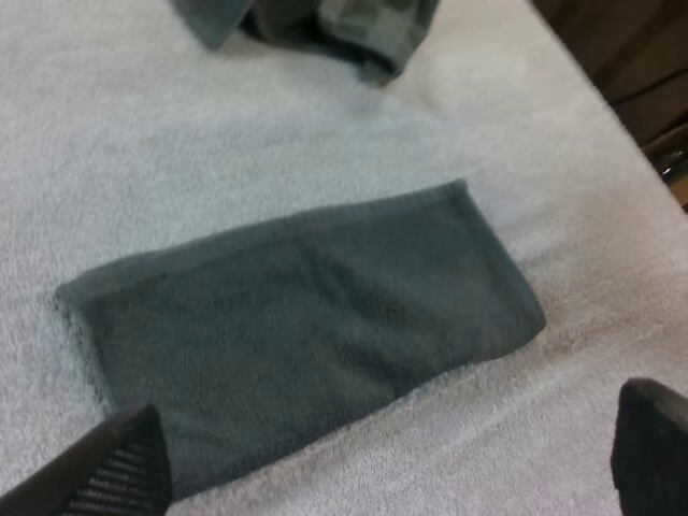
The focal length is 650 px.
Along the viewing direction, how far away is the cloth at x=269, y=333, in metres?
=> 0.375 metres
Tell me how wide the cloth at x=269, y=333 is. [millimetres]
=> 131 millimetres
